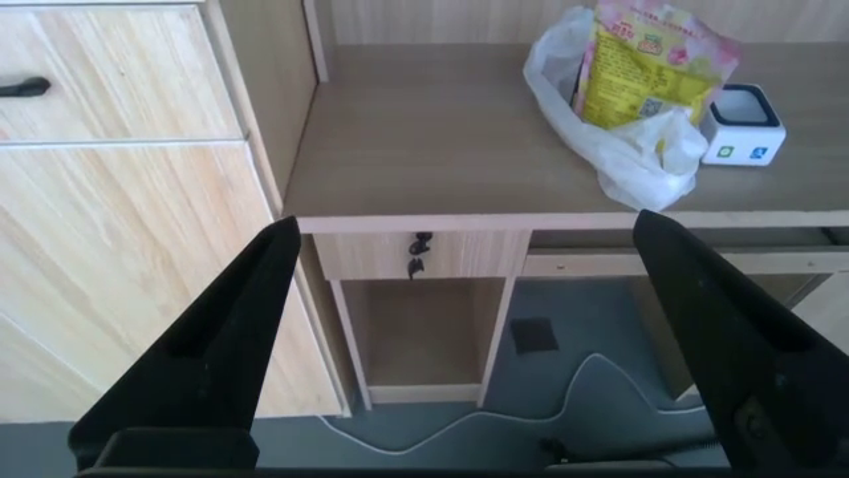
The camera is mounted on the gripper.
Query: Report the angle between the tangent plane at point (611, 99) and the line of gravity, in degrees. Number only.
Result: 19
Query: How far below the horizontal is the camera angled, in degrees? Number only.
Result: 50
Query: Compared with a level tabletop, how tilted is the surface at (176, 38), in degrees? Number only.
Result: 83
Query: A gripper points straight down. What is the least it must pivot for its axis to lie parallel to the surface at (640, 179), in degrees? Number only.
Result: 22
